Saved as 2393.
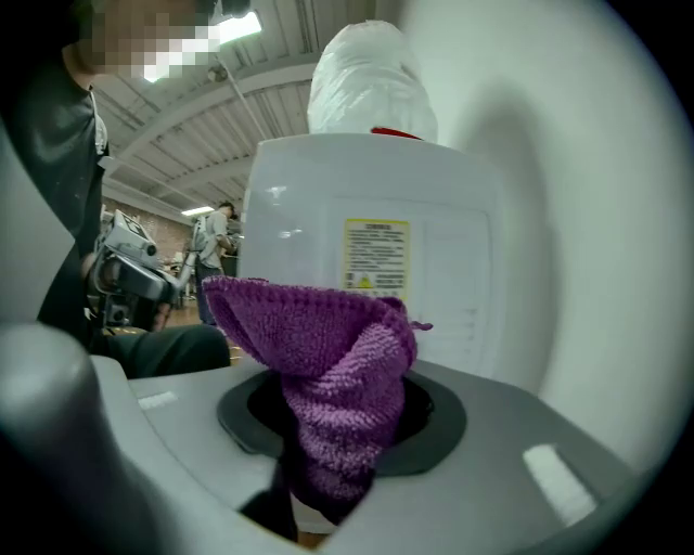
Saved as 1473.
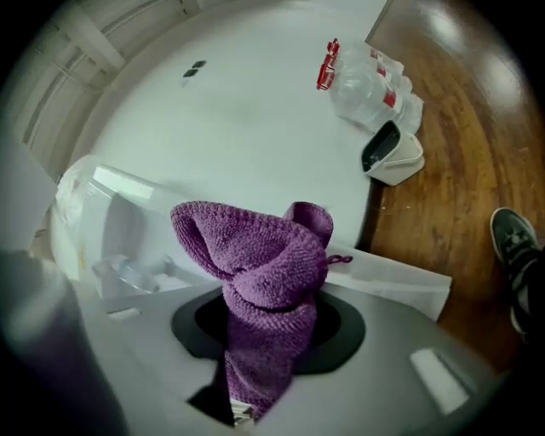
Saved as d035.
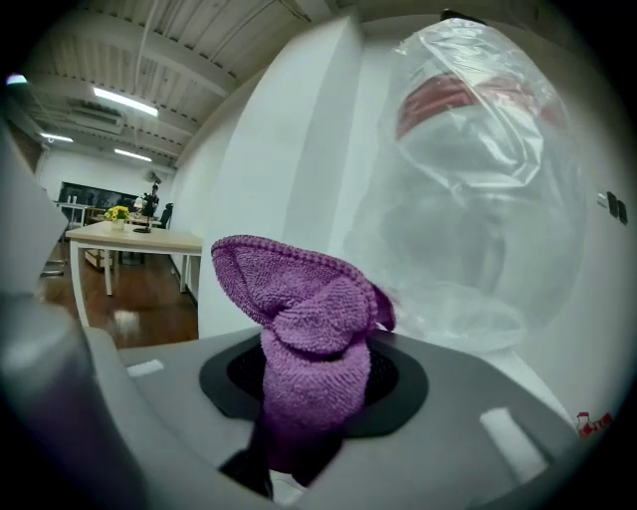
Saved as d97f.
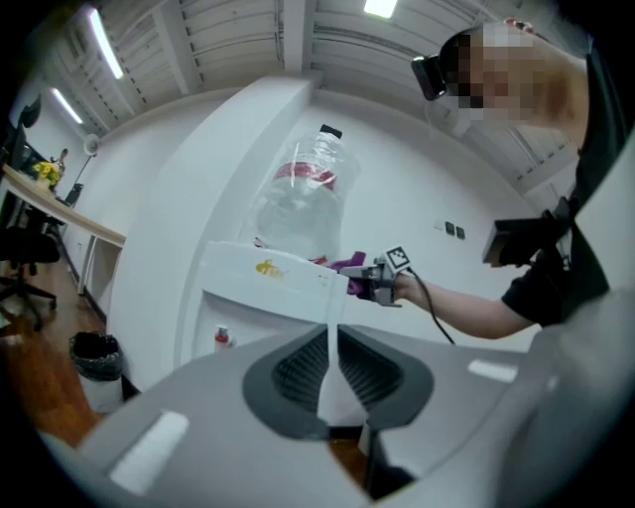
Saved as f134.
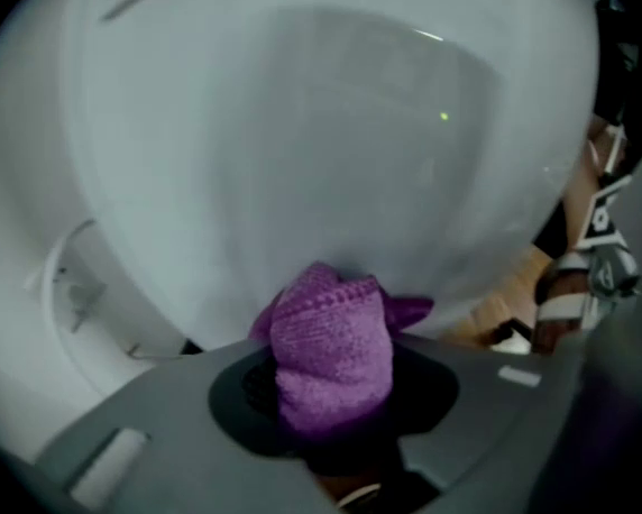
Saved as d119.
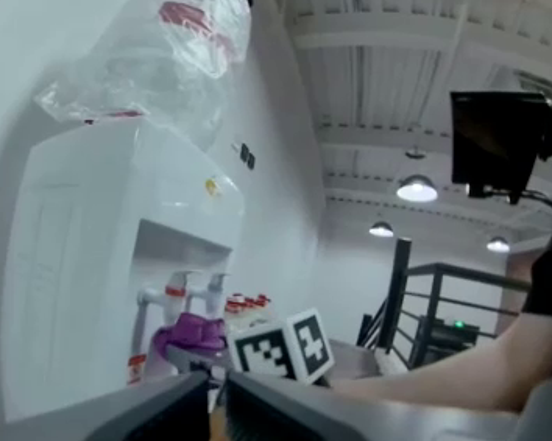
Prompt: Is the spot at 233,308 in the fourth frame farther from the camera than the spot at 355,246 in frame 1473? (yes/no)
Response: no

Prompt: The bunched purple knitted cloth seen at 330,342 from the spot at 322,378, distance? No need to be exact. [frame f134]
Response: approximately 2 cm

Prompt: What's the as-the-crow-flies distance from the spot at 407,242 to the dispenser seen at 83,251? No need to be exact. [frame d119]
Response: approximately 283 cm

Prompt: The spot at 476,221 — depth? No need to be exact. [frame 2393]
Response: approximately 15 cm

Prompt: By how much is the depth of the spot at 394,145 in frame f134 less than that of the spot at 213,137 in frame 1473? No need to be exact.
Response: 40 cm

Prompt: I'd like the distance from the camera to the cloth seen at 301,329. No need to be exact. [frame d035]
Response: approximately 6 cm

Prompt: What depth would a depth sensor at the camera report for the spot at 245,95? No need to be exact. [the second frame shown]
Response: approximately 50 cm

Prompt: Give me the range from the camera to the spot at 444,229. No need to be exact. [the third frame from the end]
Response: approximately 86 cm

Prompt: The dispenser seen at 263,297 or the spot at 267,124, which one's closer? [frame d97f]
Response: the dispenser seen at 263,297

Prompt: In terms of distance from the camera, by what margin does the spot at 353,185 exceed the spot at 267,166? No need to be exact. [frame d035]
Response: approximately 10 cm

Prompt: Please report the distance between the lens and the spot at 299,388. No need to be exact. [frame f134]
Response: approximately 7 cm

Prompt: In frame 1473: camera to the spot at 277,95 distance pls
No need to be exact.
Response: approximately 50 cm

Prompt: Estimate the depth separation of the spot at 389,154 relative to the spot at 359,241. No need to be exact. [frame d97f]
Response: approximately 25 cm

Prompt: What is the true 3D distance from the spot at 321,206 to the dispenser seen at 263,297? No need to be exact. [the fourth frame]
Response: approximately 25 cm

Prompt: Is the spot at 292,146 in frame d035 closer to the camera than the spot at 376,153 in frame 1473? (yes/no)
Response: yes

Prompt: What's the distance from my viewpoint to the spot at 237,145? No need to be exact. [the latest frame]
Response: approximately 133 cm

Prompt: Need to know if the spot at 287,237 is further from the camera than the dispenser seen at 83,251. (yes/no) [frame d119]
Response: yes

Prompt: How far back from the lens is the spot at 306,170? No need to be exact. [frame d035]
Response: approximately 36 cm

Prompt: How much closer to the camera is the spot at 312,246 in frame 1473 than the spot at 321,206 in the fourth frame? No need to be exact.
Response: 30 cm

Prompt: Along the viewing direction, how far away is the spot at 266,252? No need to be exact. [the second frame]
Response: approximately 7 cm

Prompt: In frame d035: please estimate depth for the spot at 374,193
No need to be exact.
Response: approximately 46 cm

